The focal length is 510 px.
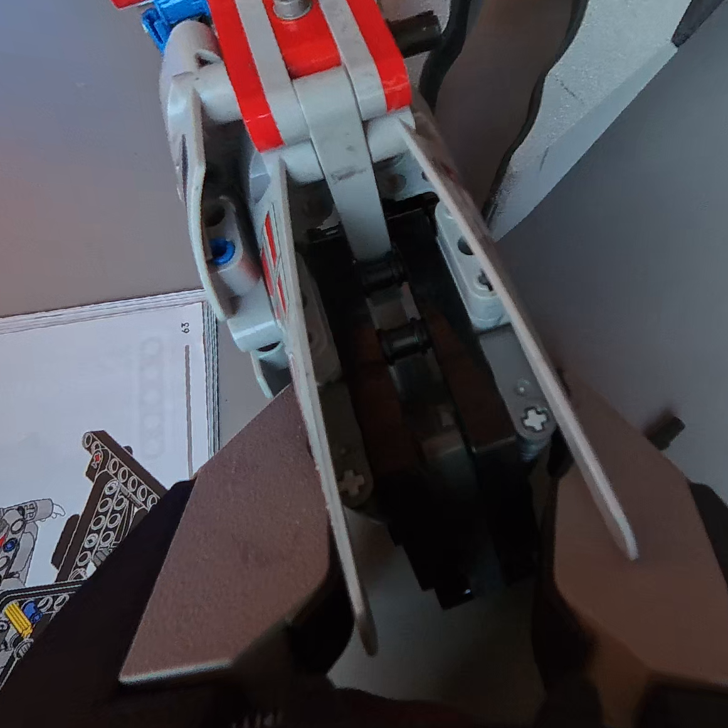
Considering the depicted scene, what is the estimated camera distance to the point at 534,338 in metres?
0.09

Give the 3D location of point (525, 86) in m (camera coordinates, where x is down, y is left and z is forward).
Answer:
(-0.099, -0.061, 0.187)

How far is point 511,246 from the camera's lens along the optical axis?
0.545 feet

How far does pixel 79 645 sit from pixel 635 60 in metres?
0.15

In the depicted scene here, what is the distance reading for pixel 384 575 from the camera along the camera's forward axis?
0.449 ft

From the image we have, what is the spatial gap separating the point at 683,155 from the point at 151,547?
0.636 ft

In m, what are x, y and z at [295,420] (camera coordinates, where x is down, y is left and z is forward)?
(0.013, 0.013, 0.109)

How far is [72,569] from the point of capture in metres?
0.15

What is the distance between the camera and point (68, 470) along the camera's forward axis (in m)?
0.17

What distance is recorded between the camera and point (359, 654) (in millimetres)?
131

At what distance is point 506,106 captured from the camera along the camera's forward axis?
0.19 m

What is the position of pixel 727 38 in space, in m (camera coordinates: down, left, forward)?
(-0.119, -0.135, 0.180)

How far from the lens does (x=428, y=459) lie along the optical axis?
0.276ft

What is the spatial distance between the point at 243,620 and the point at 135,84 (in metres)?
0.21

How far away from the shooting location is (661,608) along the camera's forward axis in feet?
0.20
